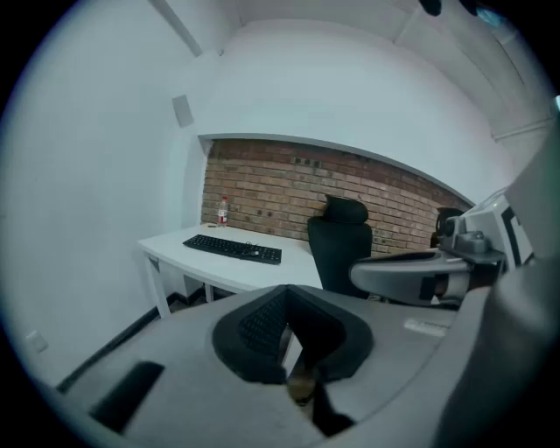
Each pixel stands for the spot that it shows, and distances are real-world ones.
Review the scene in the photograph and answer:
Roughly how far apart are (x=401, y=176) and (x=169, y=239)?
5.239 feet

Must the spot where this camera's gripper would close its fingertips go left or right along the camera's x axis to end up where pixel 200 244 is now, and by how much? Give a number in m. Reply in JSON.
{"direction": "left", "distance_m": 0.369}

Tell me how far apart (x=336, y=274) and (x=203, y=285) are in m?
1.24

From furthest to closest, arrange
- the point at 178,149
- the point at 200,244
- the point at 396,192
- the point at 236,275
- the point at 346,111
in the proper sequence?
the point at 396,192 > the point at 178,149 > the point at 346,111 > the point at 200,244 > the point at 236,275

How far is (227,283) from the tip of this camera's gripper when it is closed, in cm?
34.6

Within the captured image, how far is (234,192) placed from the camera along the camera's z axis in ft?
3.12

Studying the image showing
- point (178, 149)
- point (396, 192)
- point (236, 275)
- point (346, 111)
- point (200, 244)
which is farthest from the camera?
point (396, 192)

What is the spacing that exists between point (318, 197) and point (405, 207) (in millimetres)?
744

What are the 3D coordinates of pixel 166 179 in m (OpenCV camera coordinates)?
(-0.852, -0.310, 0.758)

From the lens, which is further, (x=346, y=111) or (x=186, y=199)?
(x=186, y=199)

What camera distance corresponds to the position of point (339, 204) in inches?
29.10

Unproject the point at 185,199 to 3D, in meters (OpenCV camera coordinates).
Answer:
(-0.707, -0.162, 0.828)

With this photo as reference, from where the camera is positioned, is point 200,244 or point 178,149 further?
point 178,149

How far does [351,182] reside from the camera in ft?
2.85

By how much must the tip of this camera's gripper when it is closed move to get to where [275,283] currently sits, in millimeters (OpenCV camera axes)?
(-34, 138, 278)

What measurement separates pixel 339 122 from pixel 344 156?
24.4cm

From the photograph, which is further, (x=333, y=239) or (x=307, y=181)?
(x=307, y=181)

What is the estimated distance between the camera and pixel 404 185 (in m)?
0.83

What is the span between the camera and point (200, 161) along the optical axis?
88.4 cm

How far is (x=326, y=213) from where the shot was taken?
2.391ft

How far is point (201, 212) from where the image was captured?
993 millimetres

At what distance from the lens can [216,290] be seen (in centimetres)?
109.5

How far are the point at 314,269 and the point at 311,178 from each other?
2.060 feet

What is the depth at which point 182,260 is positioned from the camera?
15.84 inches

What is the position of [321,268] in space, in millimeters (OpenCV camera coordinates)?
(202, 245, 667)

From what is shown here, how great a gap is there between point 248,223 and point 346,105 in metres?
1.08

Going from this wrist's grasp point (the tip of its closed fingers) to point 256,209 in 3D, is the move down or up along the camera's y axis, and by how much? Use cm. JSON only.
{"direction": "up", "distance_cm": 14.6}
